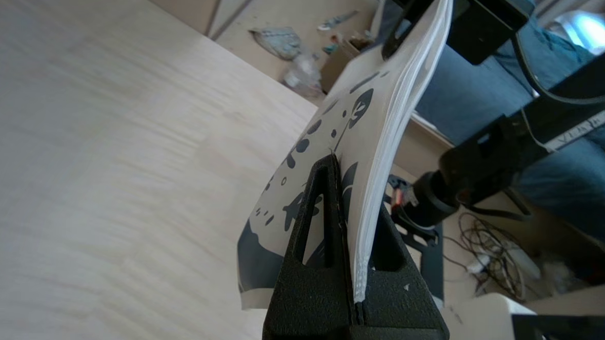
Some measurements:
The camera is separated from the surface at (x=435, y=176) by 56 cm.
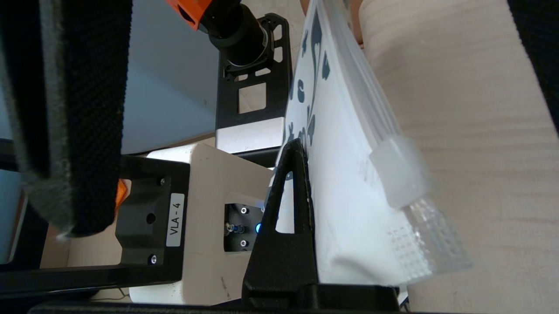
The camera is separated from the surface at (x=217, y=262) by 25 cm.
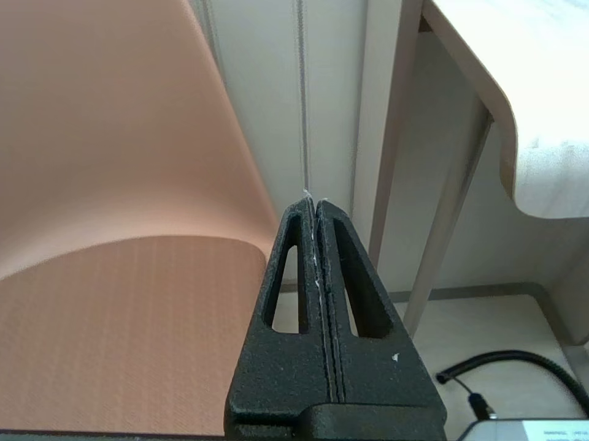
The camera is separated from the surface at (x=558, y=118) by 24 cm.
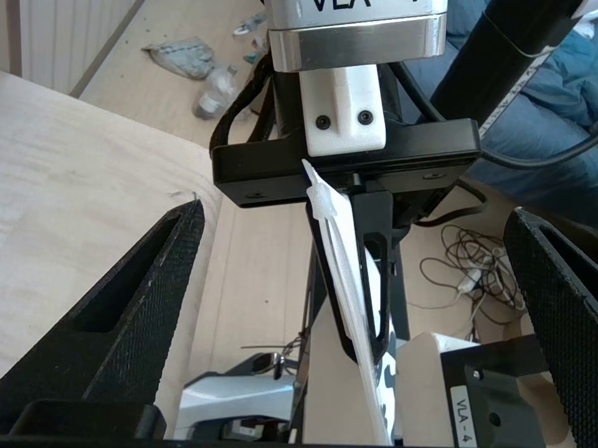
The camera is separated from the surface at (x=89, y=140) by 34 cm.
